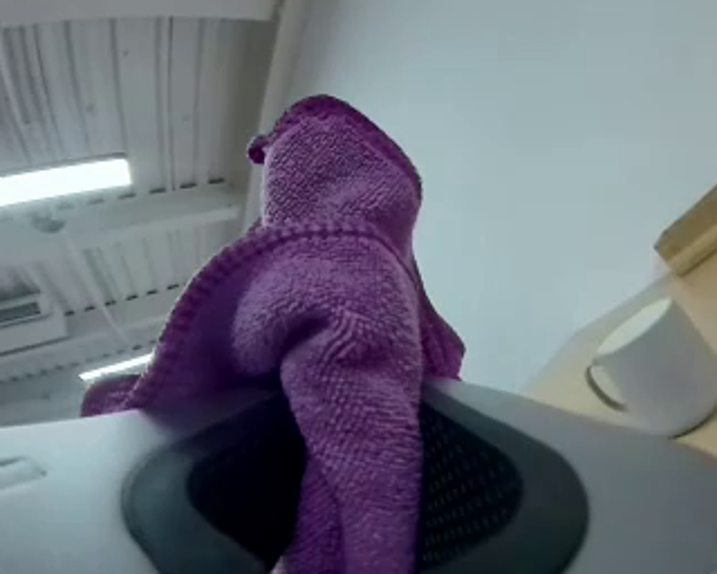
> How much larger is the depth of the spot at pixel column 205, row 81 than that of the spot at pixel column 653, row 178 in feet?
The gap is 3.9 feet.
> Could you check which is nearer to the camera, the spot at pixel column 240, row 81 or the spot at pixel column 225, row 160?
That would be the spot at pixel column 240, row 81.
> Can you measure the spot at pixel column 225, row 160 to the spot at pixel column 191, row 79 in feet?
I'd say 2.5 feet.
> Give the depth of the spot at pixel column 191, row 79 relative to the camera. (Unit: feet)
The spot at pixel column 191, row 79 sits about 5.5 feet away.
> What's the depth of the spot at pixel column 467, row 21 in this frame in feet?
I'd say 2.4 feet.
